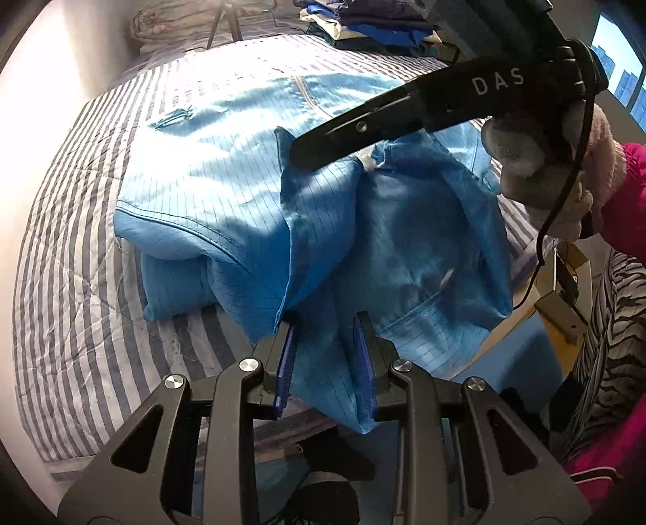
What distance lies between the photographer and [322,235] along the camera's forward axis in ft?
0.392

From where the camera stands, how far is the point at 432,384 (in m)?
0.067

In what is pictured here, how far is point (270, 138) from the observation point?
0.581 feet

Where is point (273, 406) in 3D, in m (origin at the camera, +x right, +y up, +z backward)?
(-0.015, -0.046, -0.066)

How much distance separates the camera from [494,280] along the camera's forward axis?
0.140 m

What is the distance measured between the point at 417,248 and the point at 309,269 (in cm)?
7.0

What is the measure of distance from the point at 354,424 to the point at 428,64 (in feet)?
2.239

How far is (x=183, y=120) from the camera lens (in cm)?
19.8

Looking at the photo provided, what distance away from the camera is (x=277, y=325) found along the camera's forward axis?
0.374 ft

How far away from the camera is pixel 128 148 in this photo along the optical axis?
208 millimetres

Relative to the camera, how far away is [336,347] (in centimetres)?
12.2

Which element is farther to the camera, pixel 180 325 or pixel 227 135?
pixel 227 135

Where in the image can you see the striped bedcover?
[81,250]

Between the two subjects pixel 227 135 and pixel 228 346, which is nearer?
pixel 228 346

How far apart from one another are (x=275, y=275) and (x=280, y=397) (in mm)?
68

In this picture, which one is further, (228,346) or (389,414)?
(228,346)

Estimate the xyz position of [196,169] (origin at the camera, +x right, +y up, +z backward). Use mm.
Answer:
(-95, 67, -160)

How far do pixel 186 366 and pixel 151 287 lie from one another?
5.4cm
